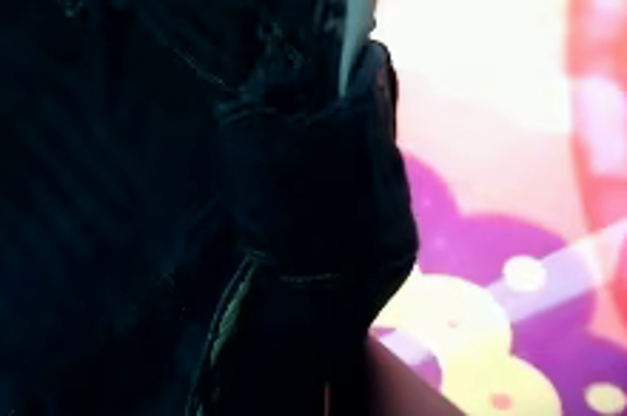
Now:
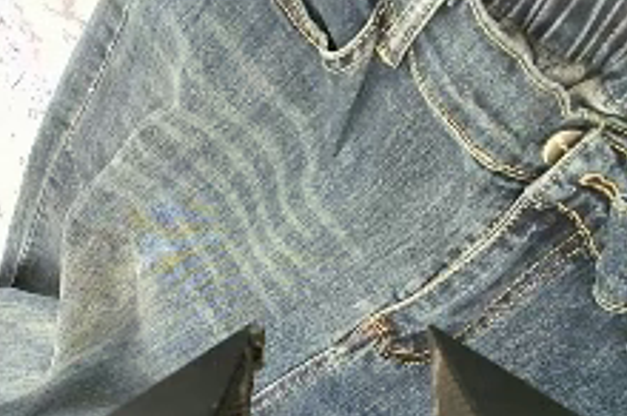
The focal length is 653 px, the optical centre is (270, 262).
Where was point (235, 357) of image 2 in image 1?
on the gripper
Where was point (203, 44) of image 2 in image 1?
out of view
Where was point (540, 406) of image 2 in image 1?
on the gripper
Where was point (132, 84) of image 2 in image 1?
out of view
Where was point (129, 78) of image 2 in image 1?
out of view
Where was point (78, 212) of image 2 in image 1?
out of view
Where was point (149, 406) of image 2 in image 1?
on the gripper
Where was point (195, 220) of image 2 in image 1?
out of view
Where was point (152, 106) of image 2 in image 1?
out of view
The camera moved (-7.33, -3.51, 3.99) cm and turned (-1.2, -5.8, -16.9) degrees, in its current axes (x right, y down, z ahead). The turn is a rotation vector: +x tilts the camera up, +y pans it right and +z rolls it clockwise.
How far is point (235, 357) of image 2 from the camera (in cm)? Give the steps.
In image 1: it moves with the camera, so can't triangulate
Estimated depth ~ 14.3 cm
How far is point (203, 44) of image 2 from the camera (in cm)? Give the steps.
In image 1: out of view, so can't triangulate
Estimated depth ~ 30.8 cm
